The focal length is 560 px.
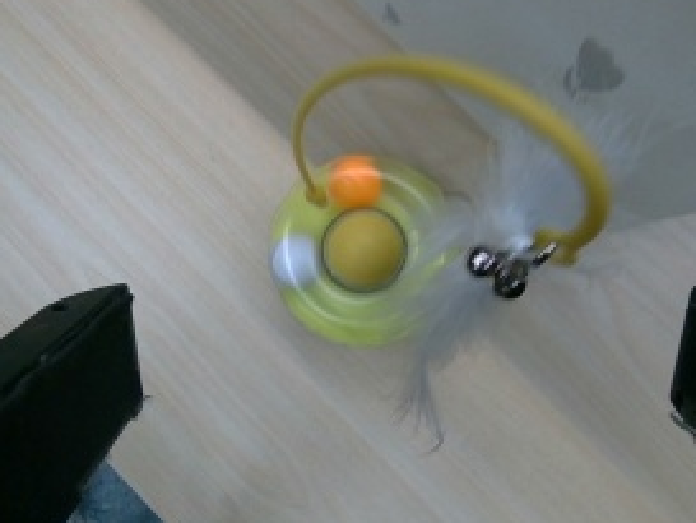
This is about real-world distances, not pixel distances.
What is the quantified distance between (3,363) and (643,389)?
298mm

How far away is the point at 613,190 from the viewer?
23.8 cm

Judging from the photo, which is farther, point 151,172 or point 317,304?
point 151,172

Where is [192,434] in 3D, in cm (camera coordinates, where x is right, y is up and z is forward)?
(-8.2, -9.2, 29.4)

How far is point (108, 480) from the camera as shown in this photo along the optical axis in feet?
0.996

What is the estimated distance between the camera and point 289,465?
0.290 m

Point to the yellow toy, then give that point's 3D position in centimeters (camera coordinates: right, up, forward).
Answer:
[365,266], at (0.8, -0.2, 23.5)

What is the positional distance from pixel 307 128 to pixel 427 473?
0.193m

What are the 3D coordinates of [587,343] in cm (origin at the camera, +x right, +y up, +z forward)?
(12.6, -4.3, 28.7)

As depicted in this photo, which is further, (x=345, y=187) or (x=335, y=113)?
(x=335, y=113)

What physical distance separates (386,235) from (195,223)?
119 millimetres

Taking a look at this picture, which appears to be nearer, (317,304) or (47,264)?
(317,304)

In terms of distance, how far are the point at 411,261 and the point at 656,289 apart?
0.143 meters

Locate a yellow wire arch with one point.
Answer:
(470, 80)

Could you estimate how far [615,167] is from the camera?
0.219m

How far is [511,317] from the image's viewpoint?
0.289 m

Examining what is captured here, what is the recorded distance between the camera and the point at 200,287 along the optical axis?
0.299 m

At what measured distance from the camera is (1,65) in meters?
0.313

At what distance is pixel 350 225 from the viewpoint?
9.29 inches
